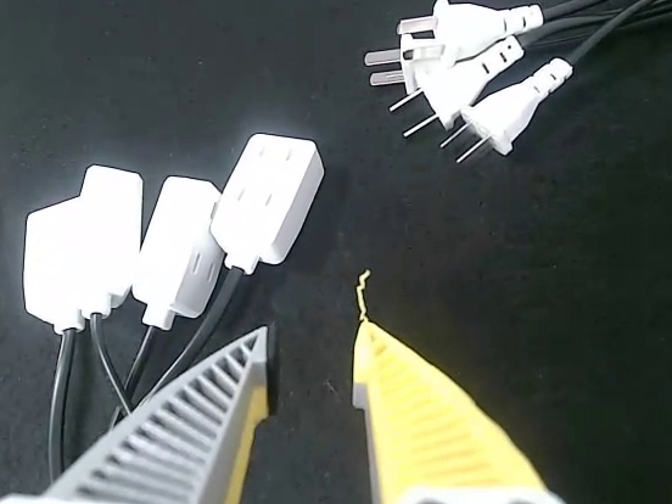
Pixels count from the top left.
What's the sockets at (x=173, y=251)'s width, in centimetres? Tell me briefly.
The estimated width of the sockets at (x=173, y=251) is 3.1 centimetres.
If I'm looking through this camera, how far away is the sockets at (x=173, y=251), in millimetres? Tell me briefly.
The sockets at (x=173, y=251) is at a depth of 204 millimetres.
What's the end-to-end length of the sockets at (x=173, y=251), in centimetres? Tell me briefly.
The longest side of the sockets at (x=173, y=251) is approximately 5.8 centimetres.
